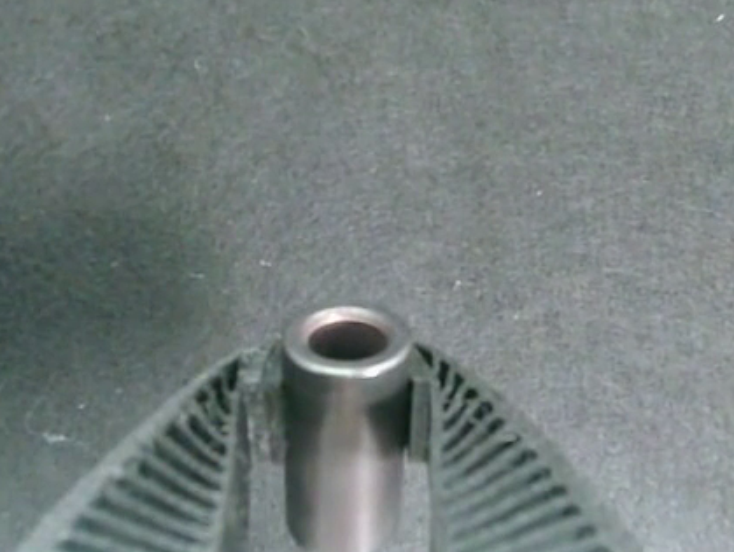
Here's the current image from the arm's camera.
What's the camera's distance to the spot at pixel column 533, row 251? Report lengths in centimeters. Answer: It's 19.9 centimeters away.
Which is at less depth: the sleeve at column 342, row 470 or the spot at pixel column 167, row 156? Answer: The sleeve at column 342, row 470.
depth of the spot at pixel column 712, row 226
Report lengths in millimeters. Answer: Depth: 210 millimeters.
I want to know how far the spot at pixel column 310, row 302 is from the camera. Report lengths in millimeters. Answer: The depth is 187 millimeters.
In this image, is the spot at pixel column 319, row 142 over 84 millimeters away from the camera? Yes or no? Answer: Yes.
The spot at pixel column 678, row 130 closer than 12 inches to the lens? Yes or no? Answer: Yes.
